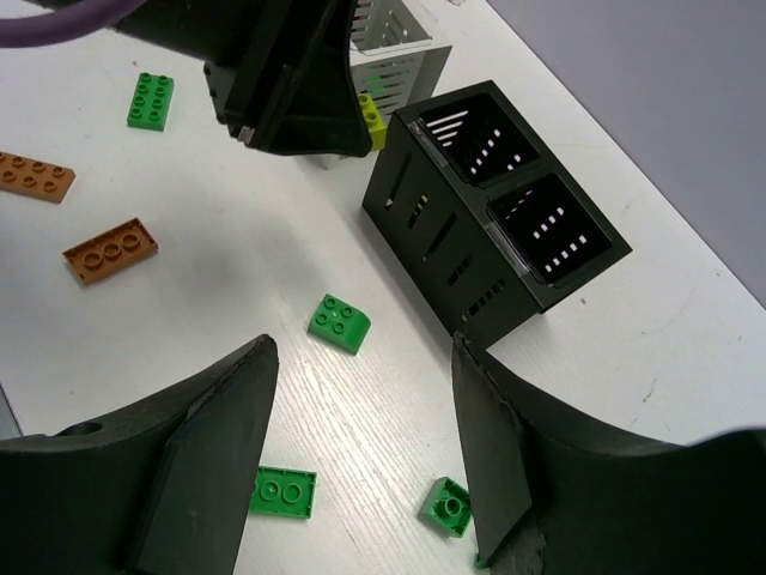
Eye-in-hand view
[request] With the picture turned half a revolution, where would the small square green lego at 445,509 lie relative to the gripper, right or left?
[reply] Left.
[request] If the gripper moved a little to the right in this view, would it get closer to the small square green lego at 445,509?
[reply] Yes.
